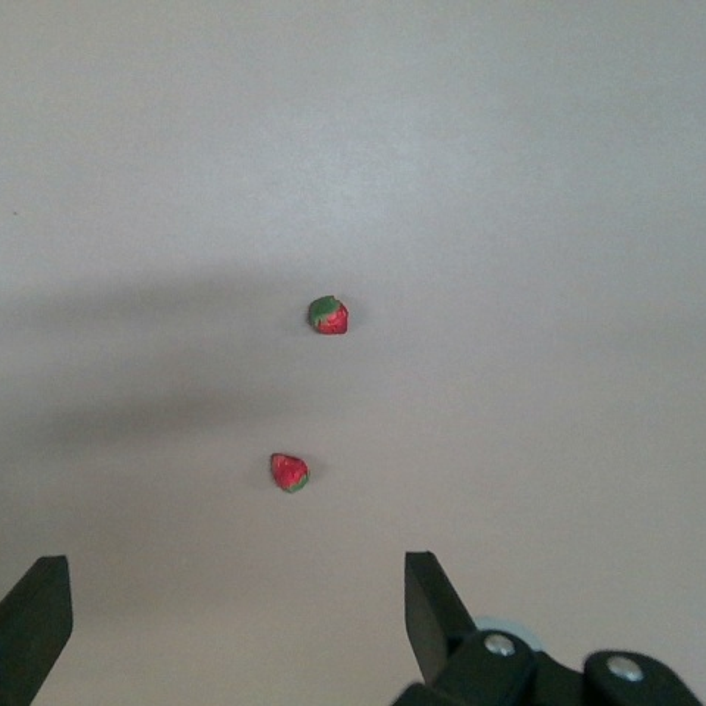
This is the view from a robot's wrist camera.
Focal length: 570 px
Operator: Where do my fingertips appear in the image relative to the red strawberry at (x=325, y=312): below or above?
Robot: below
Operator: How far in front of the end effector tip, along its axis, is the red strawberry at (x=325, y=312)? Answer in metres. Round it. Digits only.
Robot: 0.33
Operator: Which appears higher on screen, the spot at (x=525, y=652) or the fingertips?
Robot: the fingertips
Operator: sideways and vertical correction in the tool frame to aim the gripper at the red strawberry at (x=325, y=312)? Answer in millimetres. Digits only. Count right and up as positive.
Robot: (57, 58)
